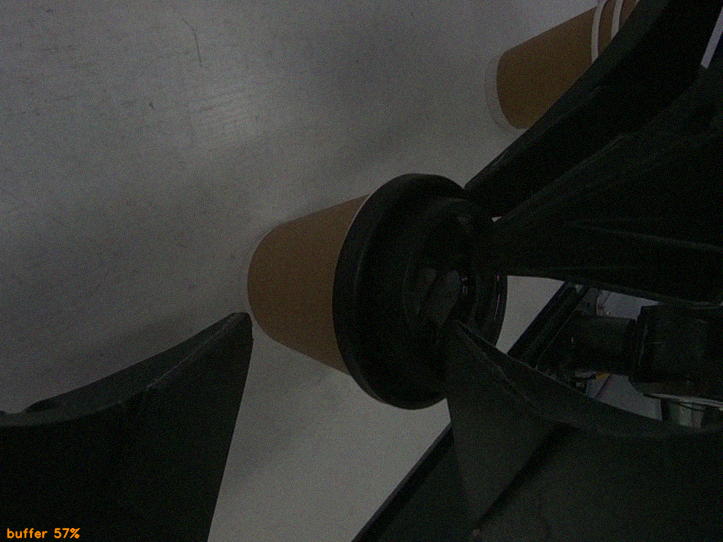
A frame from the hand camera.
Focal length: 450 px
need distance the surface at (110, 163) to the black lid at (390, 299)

12.8 centimeters

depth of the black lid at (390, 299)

13.4 centimeters

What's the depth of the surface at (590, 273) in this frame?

15.4 centimeters

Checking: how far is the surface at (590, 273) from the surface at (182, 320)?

16.7 centimeters

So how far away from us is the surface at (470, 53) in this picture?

35.2 centimeters

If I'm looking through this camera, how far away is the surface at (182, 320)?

19.9 centimeters

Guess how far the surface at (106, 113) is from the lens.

17.5 centimeters

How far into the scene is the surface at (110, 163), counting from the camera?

17.6 centimeters

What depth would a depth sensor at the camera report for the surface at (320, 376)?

25.4 centimeters

